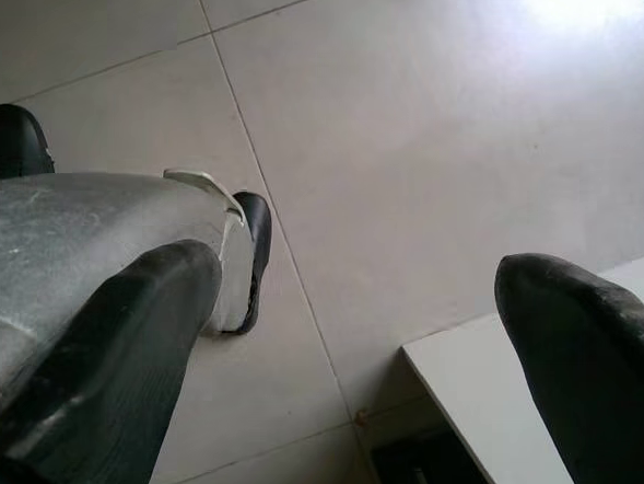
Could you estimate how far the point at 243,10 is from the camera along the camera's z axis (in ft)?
1.894

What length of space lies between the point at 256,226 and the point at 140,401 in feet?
1.684

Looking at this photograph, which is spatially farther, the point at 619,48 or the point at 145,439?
the point at 619,48

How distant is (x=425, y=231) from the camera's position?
628mm

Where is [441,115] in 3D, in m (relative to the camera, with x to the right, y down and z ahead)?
(0.164, -0.174, 0.608)

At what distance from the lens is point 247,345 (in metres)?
0.637

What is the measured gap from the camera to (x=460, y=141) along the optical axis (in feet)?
2.017

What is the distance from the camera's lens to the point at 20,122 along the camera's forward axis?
0.564 m

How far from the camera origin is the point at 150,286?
0.072 m

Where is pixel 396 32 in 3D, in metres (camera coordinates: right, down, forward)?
(0.099, -0.281, 0.590)

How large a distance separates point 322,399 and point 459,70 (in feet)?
1.660

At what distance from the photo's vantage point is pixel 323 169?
2.002ft

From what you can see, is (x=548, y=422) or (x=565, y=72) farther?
(x=565, y=72)

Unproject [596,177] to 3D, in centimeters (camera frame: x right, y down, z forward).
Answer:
(39.3, -9.2, 63.3)

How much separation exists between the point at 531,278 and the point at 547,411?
2.6 centimetres

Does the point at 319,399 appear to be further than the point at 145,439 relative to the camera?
Yes

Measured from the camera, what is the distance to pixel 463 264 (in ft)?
2.088

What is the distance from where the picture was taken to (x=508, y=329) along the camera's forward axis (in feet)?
0.328

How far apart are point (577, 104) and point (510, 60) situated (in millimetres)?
116

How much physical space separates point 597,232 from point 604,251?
0.098ft

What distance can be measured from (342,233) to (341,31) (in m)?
0.272
